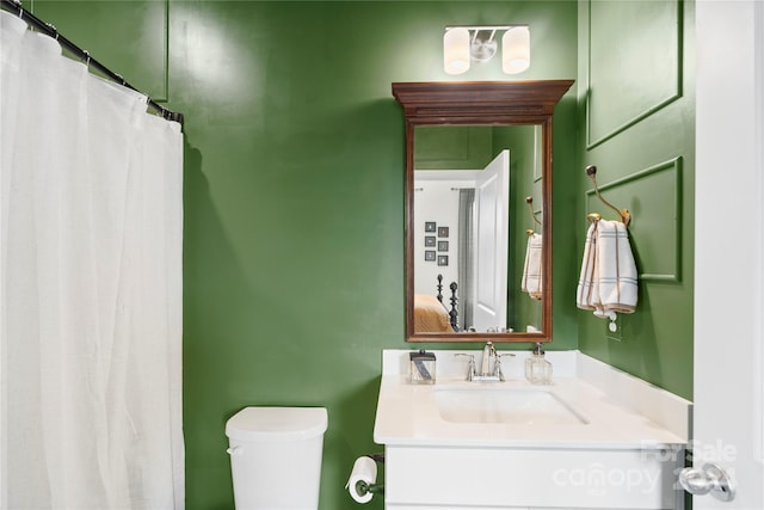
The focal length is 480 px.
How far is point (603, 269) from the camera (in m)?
1.50
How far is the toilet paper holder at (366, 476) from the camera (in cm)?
138.9
